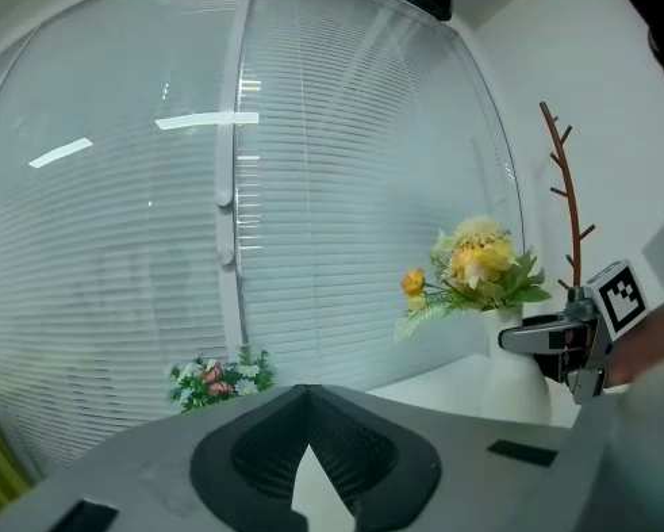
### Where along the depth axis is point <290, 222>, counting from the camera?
38.1 centimetres

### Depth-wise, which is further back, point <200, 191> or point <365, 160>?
point <365, 160>

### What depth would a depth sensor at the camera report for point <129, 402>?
23.2 centimetres

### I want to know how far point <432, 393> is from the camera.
44.4 centimetres

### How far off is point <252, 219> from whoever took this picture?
35.3 centimetres

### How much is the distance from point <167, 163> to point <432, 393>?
77.1 centimetres

